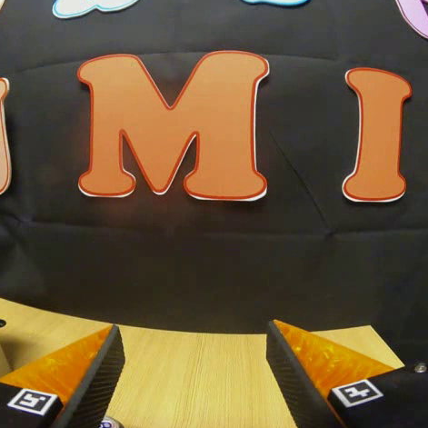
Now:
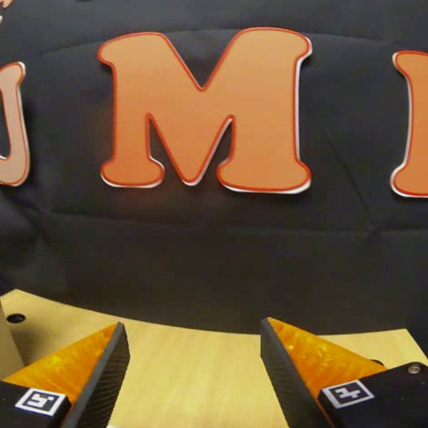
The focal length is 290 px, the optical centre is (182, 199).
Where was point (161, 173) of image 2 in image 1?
[133, 183]
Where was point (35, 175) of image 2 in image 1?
[16, 186]
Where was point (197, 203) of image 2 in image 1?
[165, 210]
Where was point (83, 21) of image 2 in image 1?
[63, 40]
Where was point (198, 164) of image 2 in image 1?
[166, 176]
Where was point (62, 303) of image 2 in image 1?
[39, 309]
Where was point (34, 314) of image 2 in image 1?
[14, 320]
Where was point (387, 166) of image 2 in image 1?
[338, 174]
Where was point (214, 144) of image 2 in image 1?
[181, 157]
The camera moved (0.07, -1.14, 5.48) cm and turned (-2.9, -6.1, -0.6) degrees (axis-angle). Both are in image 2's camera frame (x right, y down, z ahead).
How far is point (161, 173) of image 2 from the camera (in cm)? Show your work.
Same point in image 1: (133, 183)
Lens distortion: small
Corrected for the turn = (133, 183) rotated by (2.9, 6.1, 0.6) degrees = (164, 168)
Disparity in y = 168 - 173 = -5 px, too small to triangulate
Estimated depth ~ 52.9 cm
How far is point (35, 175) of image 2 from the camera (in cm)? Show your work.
Same point in image 1: (16, 186)
Lens distortion: too large to triangulate
Estimated depth ~ 61.0 cm
